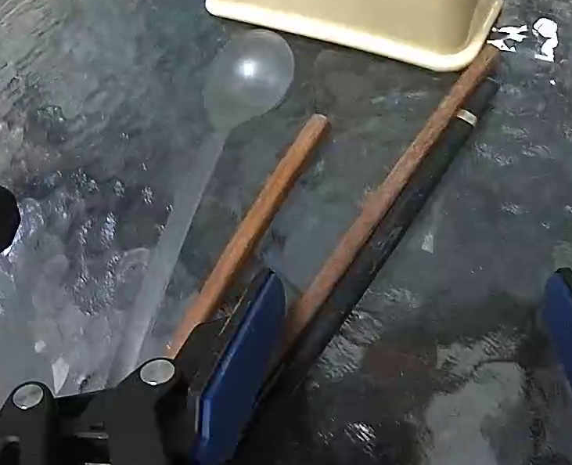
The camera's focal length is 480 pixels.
Estimate the distance between the camera and point (272, 297). 116 millimeters.
Estimate the distance between the camera and point (517, 192). 137 millimeters.
Estimate the distance between the camera and point (424, 458). 109 millimeters.
Estimate the distance between the camera and point (349, 442). 115 millimeters.
